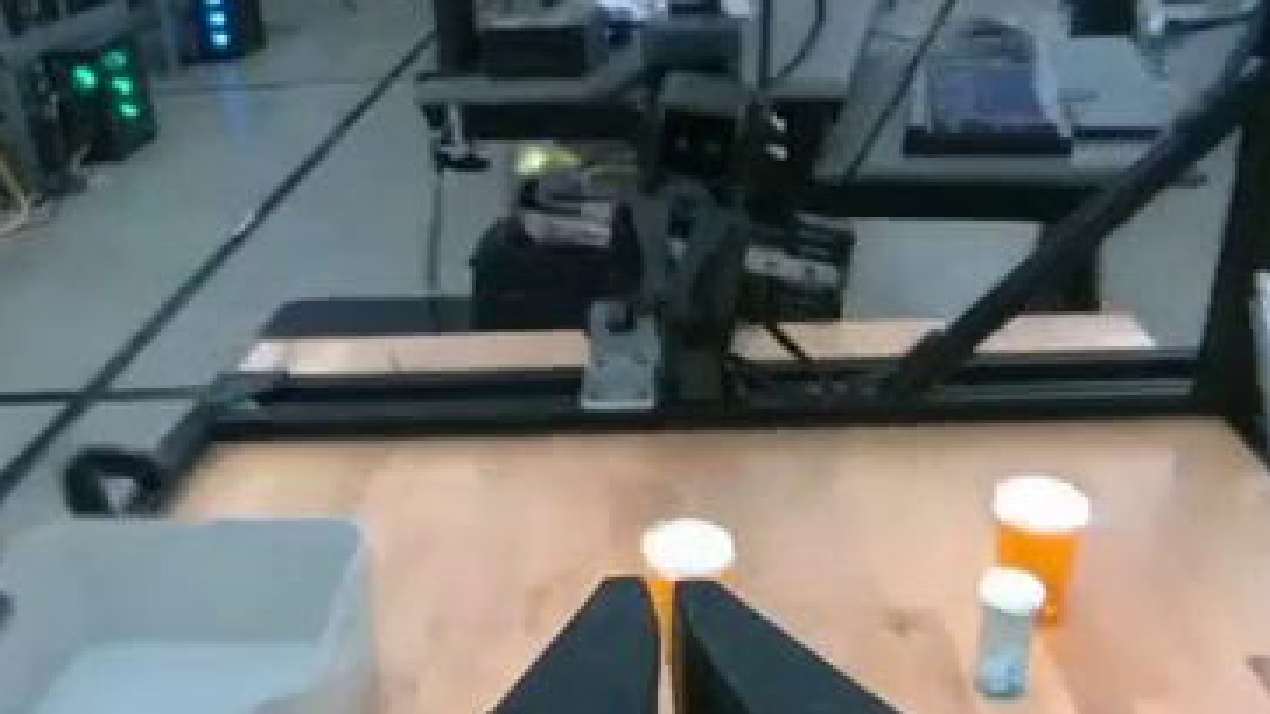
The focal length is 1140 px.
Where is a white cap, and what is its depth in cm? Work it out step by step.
Location: (1037, 502)
Opposite edges: (995, 505), (1089, 505)
Apparent span = 1089 - 995 = 94 px
Physical span ~ 4.7 cm
Distance from the camera = focal length * physical span / apparent span = 1140 * 4.7 / 94 = 57.0 cm
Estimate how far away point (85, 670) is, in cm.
61.5
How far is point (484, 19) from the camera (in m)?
1.21
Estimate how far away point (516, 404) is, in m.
0.82
